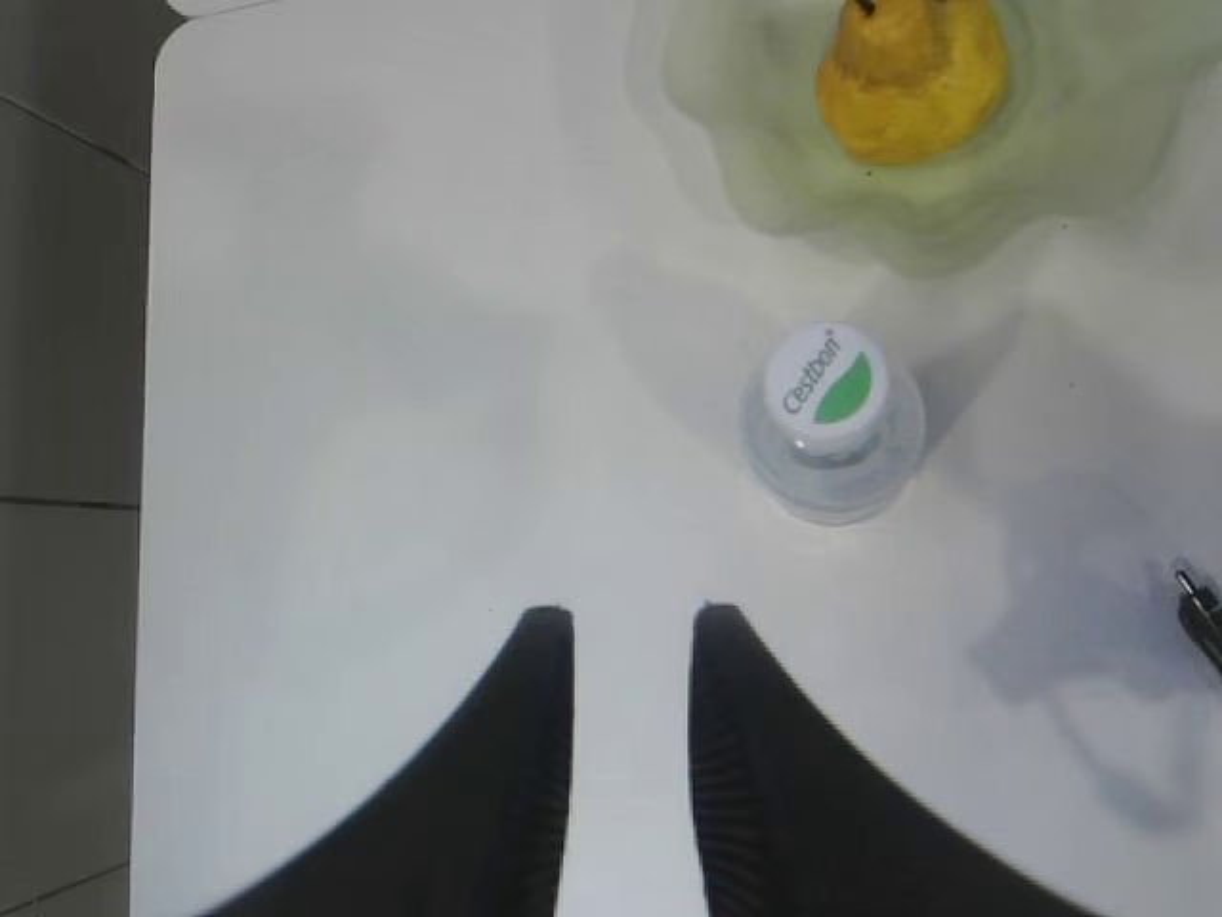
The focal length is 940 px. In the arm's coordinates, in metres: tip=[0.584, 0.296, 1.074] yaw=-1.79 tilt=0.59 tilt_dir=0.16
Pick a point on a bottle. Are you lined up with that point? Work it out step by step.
Bottle: at (833, 419)
Where the gripper would land: (784, 622)
Gap right in the image ~ 0.026 m
Gap up in the image ~ 0.055 m
Image right, in the arm's axes = (cos(yaw), sin(yaw)) = (cos(-1.79), sin(-1.79)) = (-0.217, -0.976)
Image up, in the arm's axes = (-sin(yaw), cos(yaw)) = (0.976, -0.217)
Move = gap right * image right + gap up * image up = 0.026 * (-0.217, -0.976) + 0.055 * (0.976, -0.217) = (0.048, -0.037) m
New position = tip + move = (0.584, 0.296) + (0.048, -0.037) = (0.632, 0.259) m
Length of the move = sqrt(0.048**2 + (-0.037)**2) = 0.061 m
Lined up (within 0.02 m)? 0.061 >= 0.02, so no
